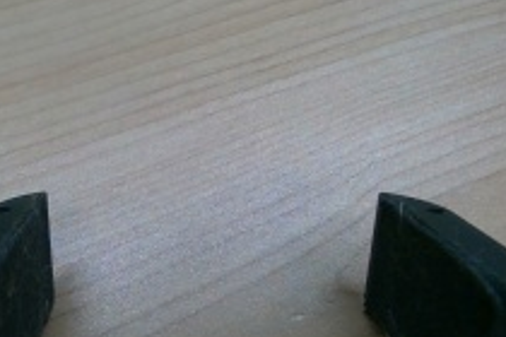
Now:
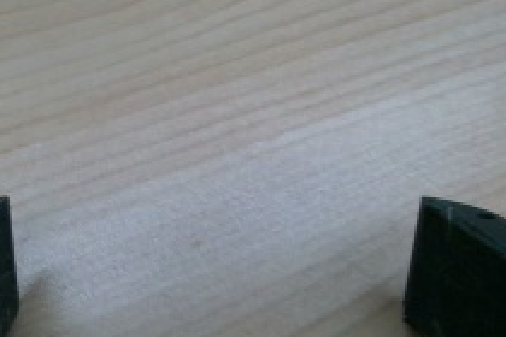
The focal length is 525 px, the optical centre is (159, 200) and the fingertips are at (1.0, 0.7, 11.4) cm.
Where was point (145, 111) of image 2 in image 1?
[110, 78]
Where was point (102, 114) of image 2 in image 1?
[69, 79]
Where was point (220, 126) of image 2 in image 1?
[179, 88]
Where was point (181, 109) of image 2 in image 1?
[143, 74]
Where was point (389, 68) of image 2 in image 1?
[335, 36]
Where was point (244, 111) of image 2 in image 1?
[201, 76]
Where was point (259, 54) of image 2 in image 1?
[215, 25]
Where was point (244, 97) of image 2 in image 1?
[201, 63]
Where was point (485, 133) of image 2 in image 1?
[420, 92]
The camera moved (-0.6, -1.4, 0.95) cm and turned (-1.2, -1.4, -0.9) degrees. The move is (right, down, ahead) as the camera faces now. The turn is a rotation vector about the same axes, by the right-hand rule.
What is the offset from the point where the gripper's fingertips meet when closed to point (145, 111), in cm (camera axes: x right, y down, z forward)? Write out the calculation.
Same point in image 1: (110, 78)
Lens distortion: small
Without the rotation = (110, 78) rotated by (1.2, 1.4, 0.9) degrees = (125, 66)
Disparity in y = 66 - 111 = -45 px
Pixels from centre = 66 - 200 = -134 px
Depth = (focal length × move down - pixels from centre × move ahead) / disparity = (525 × (-1.4) - (-134) × 0.95) / (-45) = (-735 - (-127.3)) / (-45) = -607.7 / (-45) = 13.5 cm
Right of the camera = (x - centre x) × depth / focal length = (145 - 159) × 13.5 / 525 = -0.4 cm
Down from the camera = (y - centre y) × depth / focal length = (111 - 200) × 13.5 / 525 = -2.3 cm
From the fingertips = (right, down, depth) - fingertips = (-0.4, -2.3, 13.5) - (1.0, 0.7, 11.4) = (-1.4, -3.0, 2.1) cm
Would the fingertips close on that exact spot? no
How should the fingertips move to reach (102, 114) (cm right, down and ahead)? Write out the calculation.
Same point in image 1: (69, 79)
Lens distortion: small
Without the rotation = (69, 79) rotated by (1.2, 1.4, 0.9) degrees = (84, 67)
Disparity in y = 67 - 114 = -47 px
Pixels from centre = 67 - 200 = -133 px
Depth = (focal length × move down - pixels from centre × move ahead) / disparity = (525 × (-1.4) - (-133) × 0.95) / (-47) = (-735 - (-126.35)) / (-47) = -608.65 / (-47) = 12.9 cm
Right of the camera = (x - centre x) × depth / focal length = (102 - 159) × 12.9 / 525 = -1.4 cm
Down from the camera = (y - centre y) × depth / focal length = (114 - 200) × 12.9 / 525 = -2.1 cm
From the fingertips = (right, down, depth) - fingertips = (-1.4, -2.1, 12.9) - (1.0, 0.7, 11.4) = (-2.4, -2.8, 1.5) cm
Would the fingertips close on that exact spot? no
